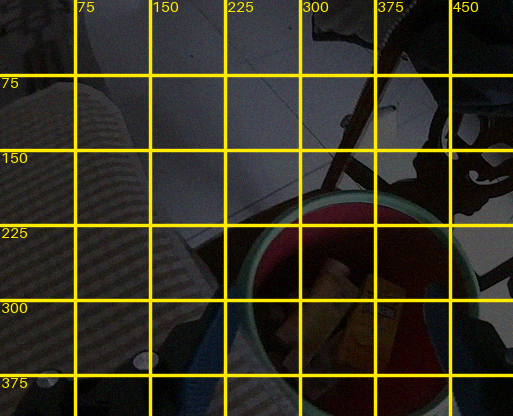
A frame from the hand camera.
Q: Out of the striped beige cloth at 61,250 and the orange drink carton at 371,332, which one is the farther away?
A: orange drink carton
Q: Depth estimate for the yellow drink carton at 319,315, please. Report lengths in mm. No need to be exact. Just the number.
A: 392
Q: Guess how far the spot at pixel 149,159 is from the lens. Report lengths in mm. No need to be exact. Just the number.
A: 1155
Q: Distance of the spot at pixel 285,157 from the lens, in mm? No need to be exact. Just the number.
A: 1210
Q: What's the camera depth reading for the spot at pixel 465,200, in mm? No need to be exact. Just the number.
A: 472
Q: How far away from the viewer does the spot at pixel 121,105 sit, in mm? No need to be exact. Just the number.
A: 1256
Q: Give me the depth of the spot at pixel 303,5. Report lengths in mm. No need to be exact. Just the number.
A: 1713
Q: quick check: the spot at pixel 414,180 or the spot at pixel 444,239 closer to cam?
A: spot at pixel 444,239
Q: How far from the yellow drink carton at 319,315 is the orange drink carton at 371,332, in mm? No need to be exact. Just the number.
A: 64
